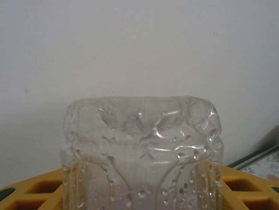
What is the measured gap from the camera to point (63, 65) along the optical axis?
0.903 ft

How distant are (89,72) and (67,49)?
0.051 meters

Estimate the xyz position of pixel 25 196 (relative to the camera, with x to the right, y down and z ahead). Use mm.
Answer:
(-39, 32, 59)

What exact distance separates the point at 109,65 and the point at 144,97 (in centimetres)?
10.0

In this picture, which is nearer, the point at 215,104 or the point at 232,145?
the point at 215,104

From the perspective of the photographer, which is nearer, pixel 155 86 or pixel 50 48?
pixel 50 48

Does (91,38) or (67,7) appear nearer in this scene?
(67,7)

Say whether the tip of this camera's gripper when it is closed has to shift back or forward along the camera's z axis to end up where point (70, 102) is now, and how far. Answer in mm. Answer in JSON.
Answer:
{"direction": "forward", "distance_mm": 208}

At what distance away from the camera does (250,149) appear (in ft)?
2.319

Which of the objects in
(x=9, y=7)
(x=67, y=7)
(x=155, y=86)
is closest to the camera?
(x=9, y=7)

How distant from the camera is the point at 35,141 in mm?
298

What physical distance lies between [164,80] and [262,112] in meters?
0.486

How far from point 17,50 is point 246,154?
32.85 inches

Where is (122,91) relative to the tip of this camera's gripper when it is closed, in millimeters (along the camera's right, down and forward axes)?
(-32, -60, 246)

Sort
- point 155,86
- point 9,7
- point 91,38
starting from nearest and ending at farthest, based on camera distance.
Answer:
point 9,7, point 91,38, point 155,86

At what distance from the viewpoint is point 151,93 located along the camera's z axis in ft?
1.219

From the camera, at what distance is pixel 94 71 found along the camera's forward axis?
30.1cm

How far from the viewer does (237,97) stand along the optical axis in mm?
519

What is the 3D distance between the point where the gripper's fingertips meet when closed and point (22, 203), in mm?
54

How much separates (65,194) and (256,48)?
1.903 ft

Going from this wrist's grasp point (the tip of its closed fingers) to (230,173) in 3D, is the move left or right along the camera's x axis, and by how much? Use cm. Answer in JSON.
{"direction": "right", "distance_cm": 3.9}

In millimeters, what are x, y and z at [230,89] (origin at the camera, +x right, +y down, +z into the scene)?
(265, -45, 489)

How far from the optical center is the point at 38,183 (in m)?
0.070

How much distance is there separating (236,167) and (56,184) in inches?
28.06

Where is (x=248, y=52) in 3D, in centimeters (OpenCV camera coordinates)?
(30.3, -14.4, 46.5)

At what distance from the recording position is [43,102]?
280mm

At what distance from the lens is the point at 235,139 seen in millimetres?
620
